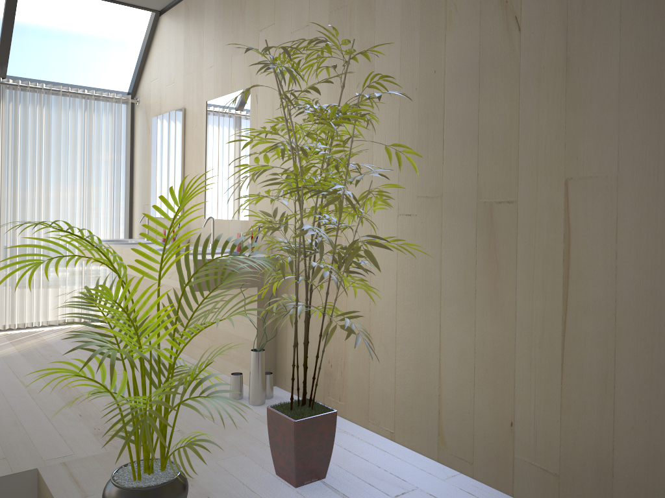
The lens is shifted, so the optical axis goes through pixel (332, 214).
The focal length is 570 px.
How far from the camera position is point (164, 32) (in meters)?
4.89

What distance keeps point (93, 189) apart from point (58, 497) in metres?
3.57

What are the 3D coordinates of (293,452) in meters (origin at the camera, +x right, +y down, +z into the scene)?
(-0.14, 0.88, 2.13)

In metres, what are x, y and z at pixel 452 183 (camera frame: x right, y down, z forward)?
(0.50, -0.13, 2.36)

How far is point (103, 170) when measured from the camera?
17.2 ft

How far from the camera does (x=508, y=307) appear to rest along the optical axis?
214 cm

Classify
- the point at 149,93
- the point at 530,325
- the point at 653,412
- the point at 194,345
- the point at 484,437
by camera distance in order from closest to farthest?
1. the point at 653,412
2. the point at 530,325
3. the point at 484,437
4. the point at 194,345
5. the point at 149,93

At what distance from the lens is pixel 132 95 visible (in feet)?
17.8

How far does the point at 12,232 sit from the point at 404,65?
382 cm

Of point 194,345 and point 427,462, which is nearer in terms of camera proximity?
point 427,462

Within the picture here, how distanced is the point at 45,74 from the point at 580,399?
14976mm

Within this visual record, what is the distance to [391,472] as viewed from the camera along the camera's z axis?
2.30 metres

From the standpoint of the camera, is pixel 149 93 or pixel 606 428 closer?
pixel 606 428

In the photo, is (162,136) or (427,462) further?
(162,136)

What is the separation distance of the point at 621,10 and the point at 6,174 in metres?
4.63

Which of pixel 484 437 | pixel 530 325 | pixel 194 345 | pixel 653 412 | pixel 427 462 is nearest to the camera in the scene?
pixel 653 412

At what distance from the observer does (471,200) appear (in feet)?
7.50

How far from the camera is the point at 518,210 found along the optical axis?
2.11 m

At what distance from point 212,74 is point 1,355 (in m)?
2.48

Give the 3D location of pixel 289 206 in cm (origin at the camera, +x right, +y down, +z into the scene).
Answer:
(-25, -5, 333)

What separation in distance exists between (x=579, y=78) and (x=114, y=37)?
1480 cm

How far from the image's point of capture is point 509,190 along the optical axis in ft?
7.04

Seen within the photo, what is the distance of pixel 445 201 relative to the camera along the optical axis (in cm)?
239
